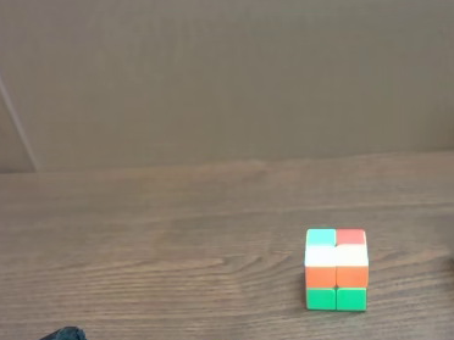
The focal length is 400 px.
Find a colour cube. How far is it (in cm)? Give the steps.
Location: (336, 247)
Endpoints: (336, 229), (336, 310)
Apparent size = 310 − 229 = 81 px
Real size ≈ 6.7 cm
Distance from the camera = focal length × real size ÷ apparent size = 400 × 6.7 ÷ 81 = 33.1 cm
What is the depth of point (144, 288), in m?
0.372
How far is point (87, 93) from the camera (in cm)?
55.9
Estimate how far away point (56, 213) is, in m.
0.512
